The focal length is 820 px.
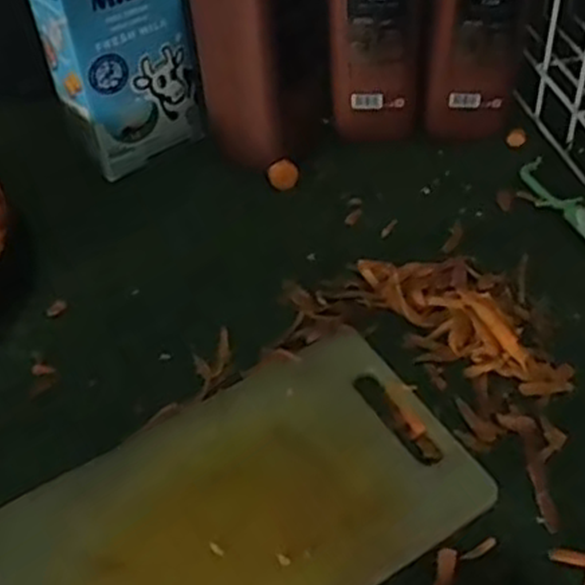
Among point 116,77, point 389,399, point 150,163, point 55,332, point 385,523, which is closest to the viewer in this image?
point 385,523

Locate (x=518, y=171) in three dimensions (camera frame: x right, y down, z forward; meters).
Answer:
(0.185, -0.099, 0.645)

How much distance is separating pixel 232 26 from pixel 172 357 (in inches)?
9.50

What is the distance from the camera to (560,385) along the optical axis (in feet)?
1.61

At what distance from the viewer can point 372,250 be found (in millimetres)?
598

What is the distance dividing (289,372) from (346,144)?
0.829 feet

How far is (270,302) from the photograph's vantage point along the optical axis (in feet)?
1.86

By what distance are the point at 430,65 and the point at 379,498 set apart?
1.173ft

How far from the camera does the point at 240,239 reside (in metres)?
0.61

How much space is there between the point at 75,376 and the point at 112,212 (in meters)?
0.17

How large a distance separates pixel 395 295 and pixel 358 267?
34 millimetres

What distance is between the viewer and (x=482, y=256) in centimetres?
57.5

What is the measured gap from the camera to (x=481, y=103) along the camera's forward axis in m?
0.66

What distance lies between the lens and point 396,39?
61.8cm

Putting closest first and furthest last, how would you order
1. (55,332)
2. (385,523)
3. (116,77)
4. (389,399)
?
(385,523) → (389,399) → (55,332) → (116,77)

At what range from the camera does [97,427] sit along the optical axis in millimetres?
503

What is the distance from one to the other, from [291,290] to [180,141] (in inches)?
7.67

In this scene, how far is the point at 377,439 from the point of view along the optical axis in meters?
0.47

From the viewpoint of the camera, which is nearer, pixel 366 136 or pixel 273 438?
pixel 273 438

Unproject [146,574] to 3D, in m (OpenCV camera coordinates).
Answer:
(-0.070, 0.138, 0.423)

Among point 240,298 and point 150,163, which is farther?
point 150,163

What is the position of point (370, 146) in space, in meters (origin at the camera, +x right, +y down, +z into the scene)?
(0.067, -0.124, 0.682)

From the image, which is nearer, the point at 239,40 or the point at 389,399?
the point at 389,399
